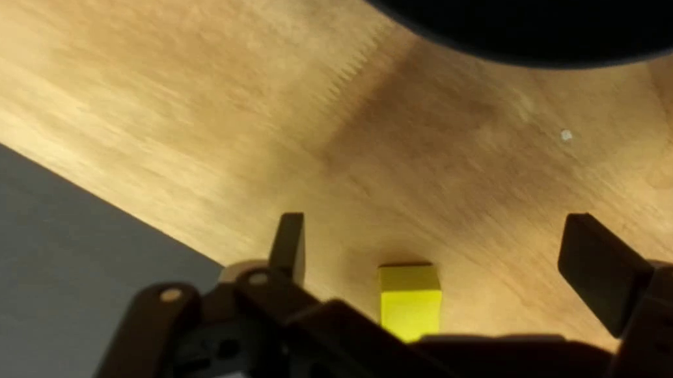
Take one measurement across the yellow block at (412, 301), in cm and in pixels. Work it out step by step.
Actual span ≈ 2.8 cm
Endpoints: (379, 303), (441, 301)
Span in the image = √((441 − 379)² + (303 − 301)²) = 62 px
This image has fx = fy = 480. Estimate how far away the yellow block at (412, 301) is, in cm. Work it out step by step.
Depth = focal length × actual span / span in the image = 480 × 2.8 / 62 = 21.7 cm
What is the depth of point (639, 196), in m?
0.215
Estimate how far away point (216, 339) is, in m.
0.111
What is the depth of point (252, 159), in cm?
20.4
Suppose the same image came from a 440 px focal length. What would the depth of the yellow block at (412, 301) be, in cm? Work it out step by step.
Depth = focal length × actual span / span in the image = 440 × 2.8 / 62 = 19.9 cm
